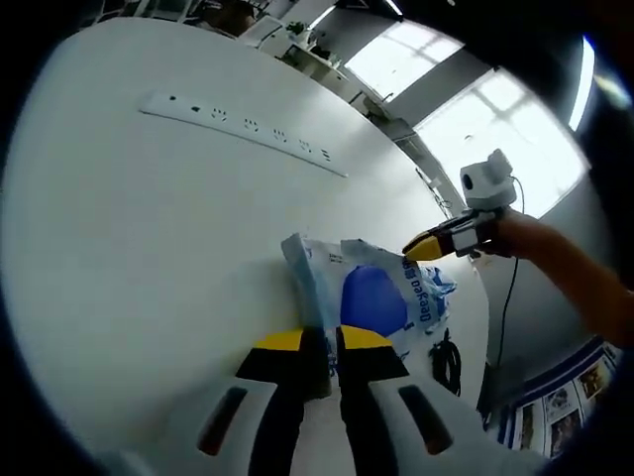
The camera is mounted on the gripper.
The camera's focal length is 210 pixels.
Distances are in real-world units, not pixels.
est. distance point 198,343 to point 335,102: 76.7 cm.
est. distance point 384,274 to point 295,313: 11.8 cm.
est. distance point 190,328 to point 240,399: 5.7 cm.
point 295,313 depth value: 13.9 cm.
camera range to point 190,328: 8.7 cm.
